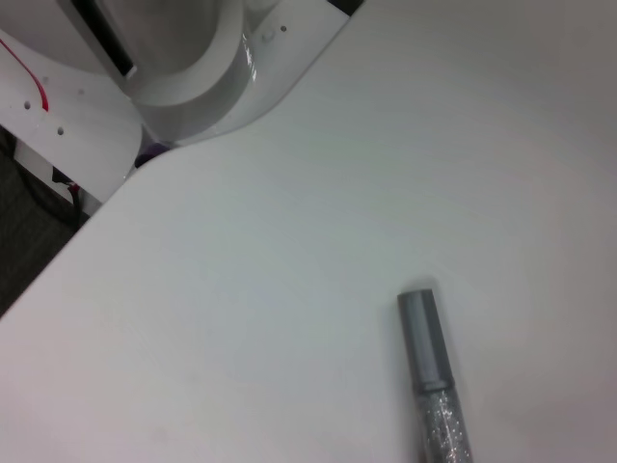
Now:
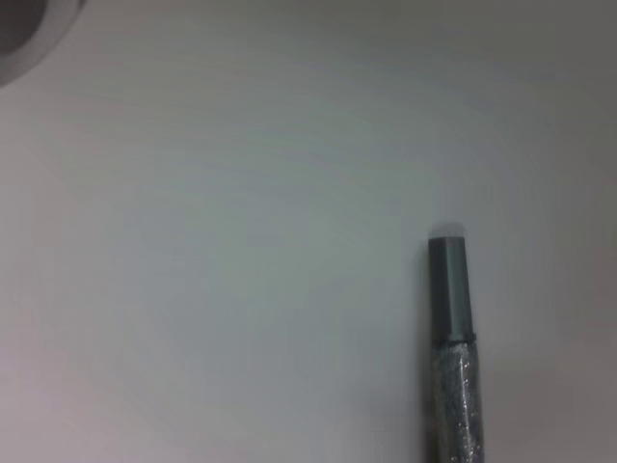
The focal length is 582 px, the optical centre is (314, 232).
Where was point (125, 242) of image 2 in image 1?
[304, 280]
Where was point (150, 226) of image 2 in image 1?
[327, 270]
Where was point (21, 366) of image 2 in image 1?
[204, 369]
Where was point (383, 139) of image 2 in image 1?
[546, 227]
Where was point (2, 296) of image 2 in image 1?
[199, 307]
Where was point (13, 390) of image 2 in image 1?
[194, 388]
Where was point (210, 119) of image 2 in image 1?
[391, 185]
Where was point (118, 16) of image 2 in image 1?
[328, 87]
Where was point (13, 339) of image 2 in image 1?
[202, 345]
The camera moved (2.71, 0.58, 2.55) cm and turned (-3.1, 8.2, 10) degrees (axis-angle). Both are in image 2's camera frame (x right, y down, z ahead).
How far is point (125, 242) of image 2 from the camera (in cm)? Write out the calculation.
Match in image 1: (304, 280)
Lens distortion: small
Corrected for the turn = (304, 280) rotated by (3.1, -8.2, -10) degrees = (226, 257)
Shift in x = 226 - 125 = 101 px
Pixels from centre = 226 - 314 = -88 px
Depth = (focal length · move right - pixels from centre · move ahead) / shift = (582 · 2.71 - (-88) · 2.55) / 101 = (1577.22 - (-224.4)) / 101 = 1801.62 / 101 = 17.8 cm
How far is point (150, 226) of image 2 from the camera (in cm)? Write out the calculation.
Match in image 1: (327, 270)
Lens distortion: small
Corrected for the turn = (327, 270) rotated by (3.1, -8.2, -10) degrees = (248, 243)
Shift in x = 248 - 150 = 98 px
Pixels from centre = 248 - 314 = -66 px
Depth = (focal length · move right - pixels from centre · move ahead) / shift = (582 · 2.71 - (-66) · 2.55) / 98 = (1577.22 - (-168.3)) / 98 = 1745.52 / 98 = 17.8 cm
